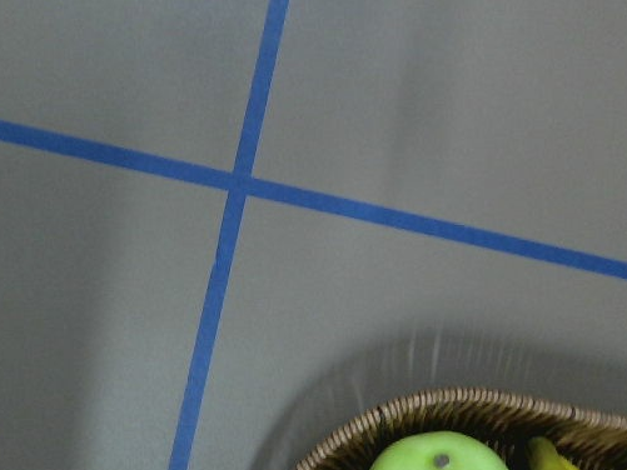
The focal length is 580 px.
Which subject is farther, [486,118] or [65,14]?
[486,118]

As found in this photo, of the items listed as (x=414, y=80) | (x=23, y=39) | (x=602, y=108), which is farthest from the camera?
(x=602, y=108)

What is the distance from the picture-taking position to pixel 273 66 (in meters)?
0.306

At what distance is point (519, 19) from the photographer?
331 millimetres

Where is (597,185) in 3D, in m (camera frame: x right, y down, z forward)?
(0.167, -0.029, 0.348)

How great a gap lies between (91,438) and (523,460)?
0.233 meters

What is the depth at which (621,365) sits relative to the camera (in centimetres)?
35.9

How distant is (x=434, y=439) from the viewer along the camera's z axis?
291mm

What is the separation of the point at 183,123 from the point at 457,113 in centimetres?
15.3

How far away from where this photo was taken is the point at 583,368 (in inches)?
13.96

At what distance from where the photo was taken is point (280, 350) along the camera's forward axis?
1.044 ft

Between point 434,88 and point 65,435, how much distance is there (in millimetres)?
273

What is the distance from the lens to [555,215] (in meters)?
0.344

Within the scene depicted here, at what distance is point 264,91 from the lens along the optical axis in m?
0.306

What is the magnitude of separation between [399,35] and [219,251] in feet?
0.508

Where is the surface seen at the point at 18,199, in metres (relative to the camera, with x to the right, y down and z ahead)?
(-0.150, -0.018, 0.286)

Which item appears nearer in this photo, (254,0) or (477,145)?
(254,0)

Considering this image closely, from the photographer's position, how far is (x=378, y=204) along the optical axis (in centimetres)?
32.3

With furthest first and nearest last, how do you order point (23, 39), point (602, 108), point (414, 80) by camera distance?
point (602, 108)
point (414, 80)
point (23, 39)

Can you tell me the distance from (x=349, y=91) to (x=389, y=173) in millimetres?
50

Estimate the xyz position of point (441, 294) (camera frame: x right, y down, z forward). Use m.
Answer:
(0.072, 0.034, 0.334)

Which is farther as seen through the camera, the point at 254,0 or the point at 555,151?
the point at 555,151

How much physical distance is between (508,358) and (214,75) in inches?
9.12
